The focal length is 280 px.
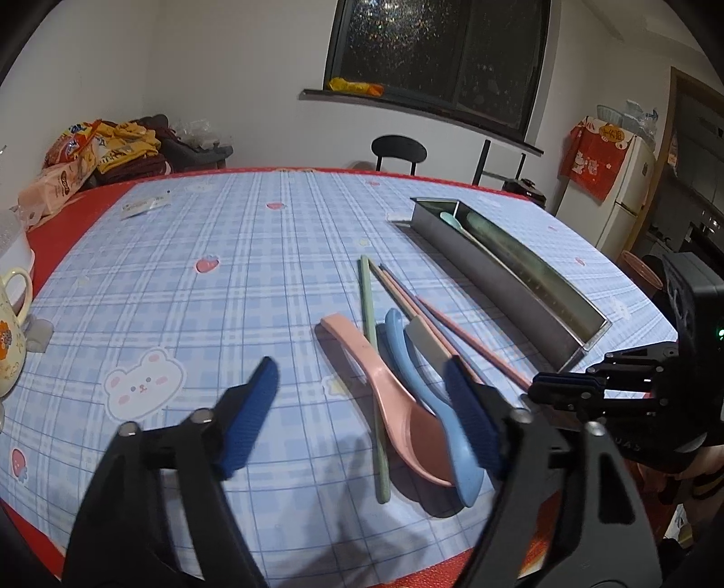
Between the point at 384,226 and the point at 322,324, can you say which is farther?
the point at 384,226

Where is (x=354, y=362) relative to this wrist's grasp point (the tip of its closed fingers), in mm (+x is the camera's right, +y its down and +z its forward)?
(-5, 14, 56)

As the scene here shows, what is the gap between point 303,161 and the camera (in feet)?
3.90

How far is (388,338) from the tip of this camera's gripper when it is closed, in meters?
0.07

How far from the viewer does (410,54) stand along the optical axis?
1.04 m

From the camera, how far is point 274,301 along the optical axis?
22.0 centimetres

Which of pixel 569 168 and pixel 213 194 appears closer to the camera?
pixel 213 194

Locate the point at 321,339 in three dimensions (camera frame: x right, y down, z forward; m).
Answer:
(-0.029, 0.035, 0.197)

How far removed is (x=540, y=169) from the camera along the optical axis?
155.1 centimetres

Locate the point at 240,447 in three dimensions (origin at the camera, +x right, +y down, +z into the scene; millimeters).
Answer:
(-36, 47, 68)

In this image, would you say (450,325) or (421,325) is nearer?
(421,325)

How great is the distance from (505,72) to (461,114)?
506 mm

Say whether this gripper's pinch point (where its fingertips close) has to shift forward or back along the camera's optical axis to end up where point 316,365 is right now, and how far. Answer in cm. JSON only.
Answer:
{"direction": "forward", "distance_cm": 4.9}

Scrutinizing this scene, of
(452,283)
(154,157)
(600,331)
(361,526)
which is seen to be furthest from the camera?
(154,157)

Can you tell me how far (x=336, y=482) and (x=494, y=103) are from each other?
6.425ft

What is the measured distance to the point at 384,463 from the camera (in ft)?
0.43

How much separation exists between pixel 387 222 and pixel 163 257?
28.7cm

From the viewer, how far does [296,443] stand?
0.13 m

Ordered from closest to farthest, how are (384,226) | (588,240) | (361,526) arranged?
(361,526)
(384,226)
(588,240)

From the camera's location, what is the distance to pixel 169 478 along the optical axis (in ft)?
0.32

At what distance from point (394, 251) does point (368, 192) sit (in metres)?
0.20

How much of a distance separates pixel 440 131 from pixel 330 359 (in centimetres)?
145.6

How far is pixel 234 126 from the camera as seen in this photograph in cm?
97.9

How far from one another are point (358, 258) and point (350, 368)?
0.14m

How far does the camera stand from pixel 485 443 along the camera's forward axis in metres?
0.07

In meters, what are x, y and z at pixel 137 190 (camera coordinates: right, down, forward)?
(-0.434, -0.194, 0.382)

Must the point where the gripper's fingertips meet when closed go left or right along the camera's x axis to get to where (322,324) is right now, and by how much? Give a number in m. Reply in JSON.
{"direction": "left", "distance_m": 0.029}
